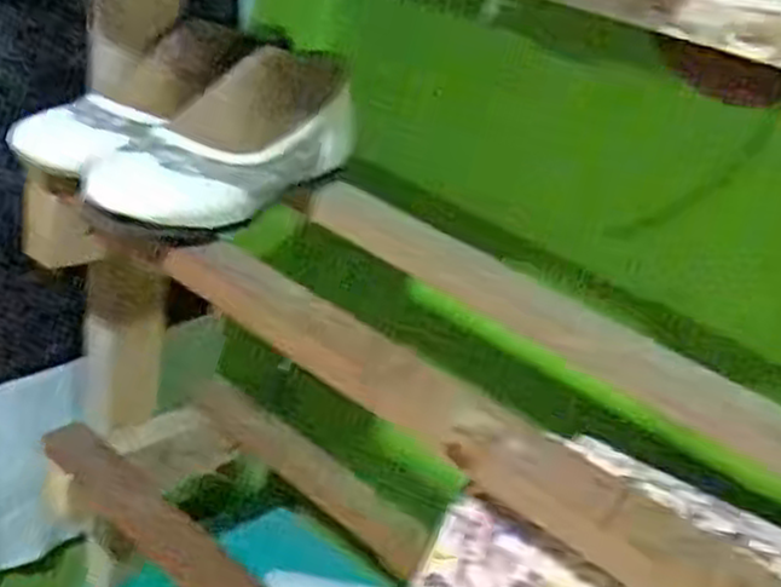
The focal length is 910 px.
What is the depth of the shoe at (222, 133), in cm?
60.6
